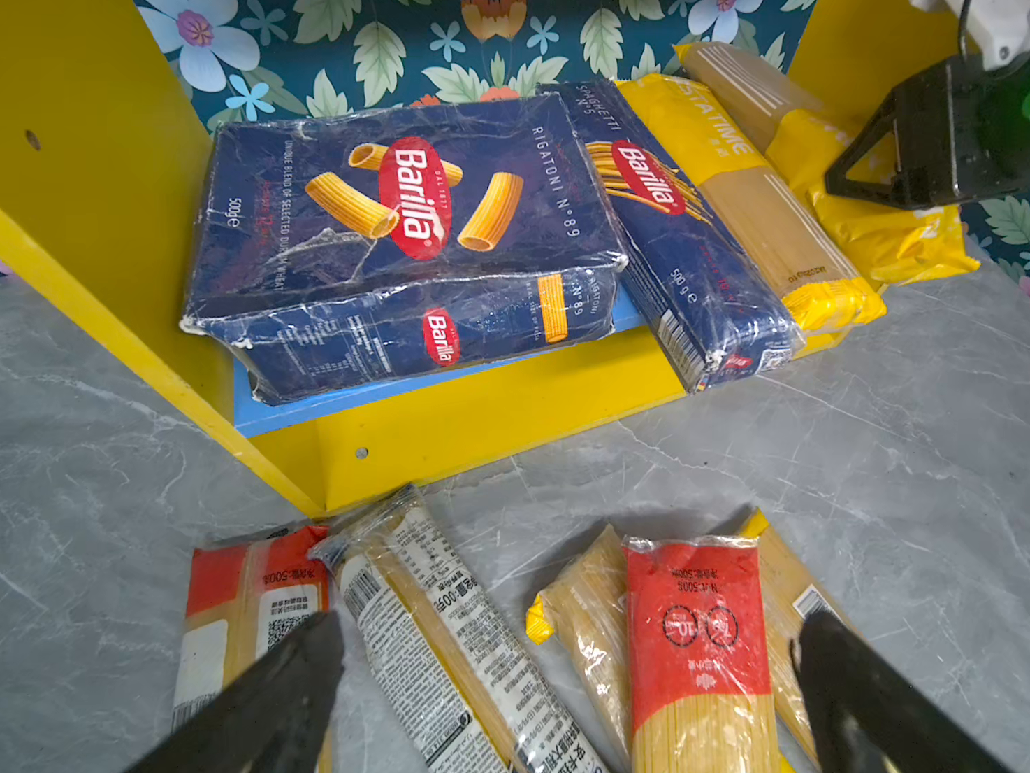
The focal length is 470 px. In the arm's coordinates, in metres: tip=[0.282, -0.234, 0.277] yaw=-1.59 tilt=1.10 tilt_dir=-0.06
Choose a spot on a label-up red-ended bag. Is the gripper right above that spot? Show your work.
Label-up red-ended bag: pixel (705, 723)
Going straight down, the gripper lands at: (537, 706)
Error right in the image ≈ 0.094 m
Error up in the image ≈ -0.010 m
Image right, in the arm's axes = (cos(yaw), sin(yaw)) = (cos(-1.59), sin(-1.59)) = (-0.019, -1.000)
Image up, in the arm's axes = (-sin(yaw), cos(yaw)) = (1.000, -0.019)
Move = error right × image right + error up × image up = 0.094 × (-0.019, -1.000) + (-0.010) × (1.000, -0.019) = (-0.012, -0.094) m
Target = tip + move = (0.282, -0.234) + (-0.012, -0.094) = (0.270, -0.328) m
Length of the move = √((-0.012)² + (-0.094)²) = 0.095 m
Lined up (within 0.02 m)? 0.095 ≥ 0.02, so no
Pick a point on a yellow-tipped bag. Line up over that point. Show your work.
Yellow-tipped bag: pixel (901, 245)
Going straight down, the gripper lands at: (537, 706)
Error right in the image ≈ 0.216 m
Error up in the image ≈ 0.213 m
Image right, in the arm's axes = (cos(yaw), sin(yaw)) = (cos(-1.59), sin(-1.59)) = (-0.019, -1.000)
Image up, in the arm's axes = (-sin(yaw), cos(yaw)) = (1.000, -0.019)
Move = error right × image right + error up × image up = 0.216 × (-0.019, -1.000) + 0.213 × (1.000, -0.019) = (0.209, -0.220) m
Target = tip + move = (0.282, -0.234) + (0.209, -0.220) = (0.491, -0.454) m
Length of the move = √(0.209² + (-0.220)²) = 0.303 m
Already lined up (within 0.02 m)? 0.303 ≥ 0.02, so no
